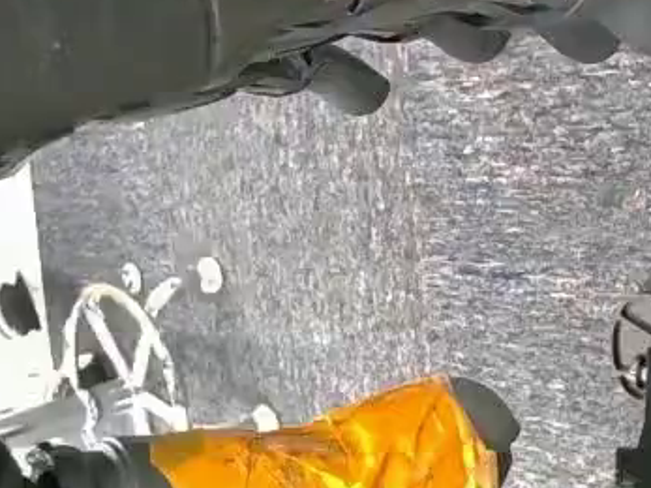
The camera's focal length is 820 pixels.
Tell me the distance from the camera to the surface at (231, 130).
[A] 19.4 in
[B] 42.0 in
[B] 42.0 in
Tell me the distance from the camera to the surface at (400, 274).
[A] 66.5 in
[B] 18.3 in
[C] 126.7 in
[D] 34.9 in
[D] 34.9 in
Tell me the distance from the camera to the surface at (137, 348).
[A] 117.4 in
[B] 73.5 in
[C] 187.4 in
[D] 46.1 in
[D] 46.1 in
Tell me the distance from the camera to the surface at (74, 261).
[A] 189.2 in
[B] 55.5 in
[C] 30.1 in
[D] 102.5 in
[B] 55.5 in
